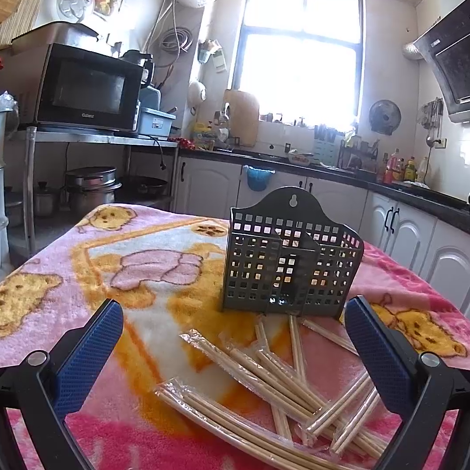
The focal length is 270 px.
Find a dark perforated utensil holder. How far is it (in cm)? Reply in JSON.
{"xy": [292, 261], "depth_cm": 34.0}
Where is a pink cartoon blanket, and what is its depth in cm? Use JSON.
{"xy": [160, 263], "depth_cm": 44.4}
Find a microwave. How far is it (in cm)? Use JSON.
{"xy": [59, 84], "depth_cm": 61.8}
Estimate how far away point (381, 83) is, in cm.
181.2
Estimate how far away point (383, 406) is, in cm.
19.1
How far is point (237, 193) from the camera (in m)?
1.706
